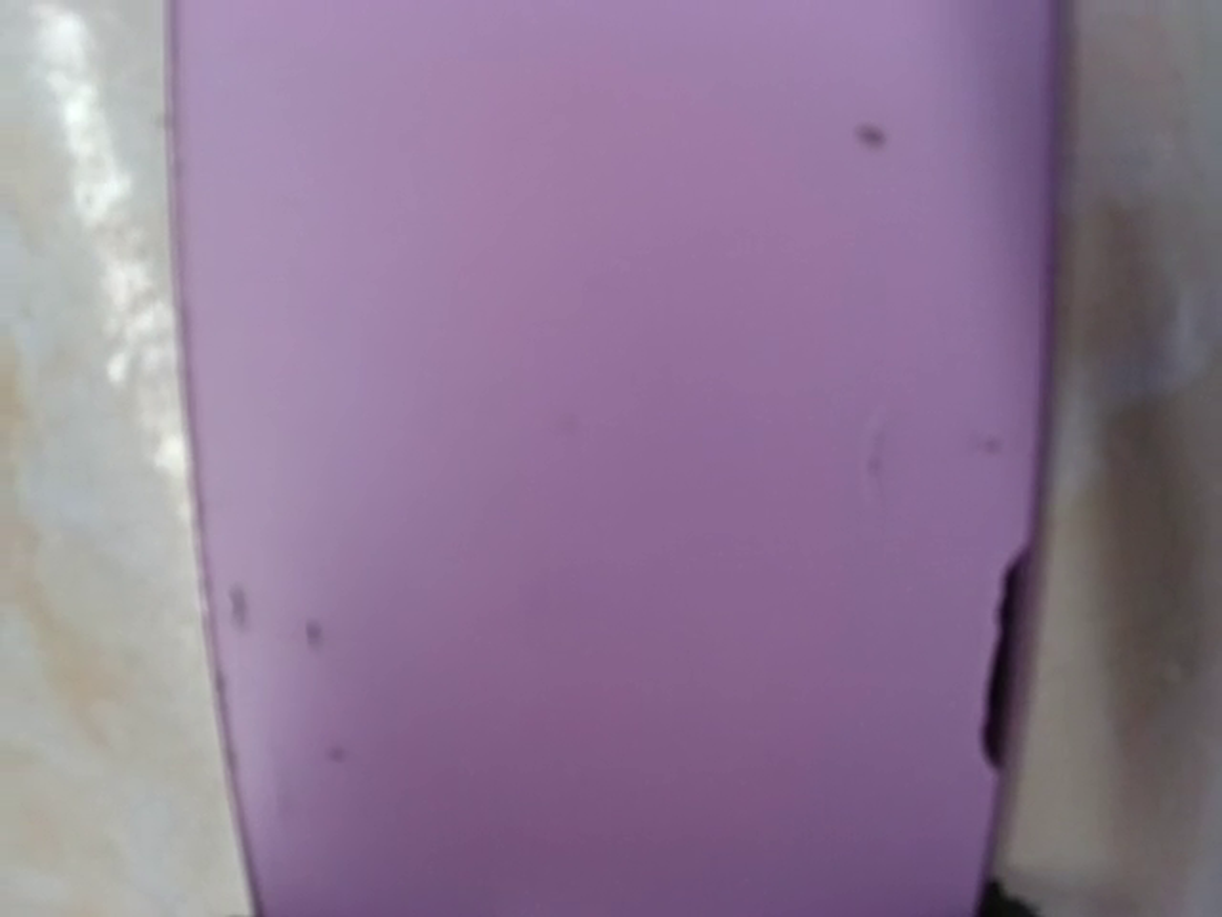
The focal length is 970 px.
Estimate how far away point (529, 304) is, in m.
0.077
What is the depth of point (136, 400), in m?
0.082
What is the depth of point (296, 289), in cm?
7.7
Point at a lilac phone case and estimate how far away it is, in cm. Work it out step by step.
Pixel: (613, 323)
Edge pixels: (195, 458), (1033, 458)
Size in pixels = 1033 - 195 = 838 px
Actual size ≈ 7.2 cm
Depth = focal length * actual size / size in pixels = 970 * 7.2 / 838 = 8.3 cm
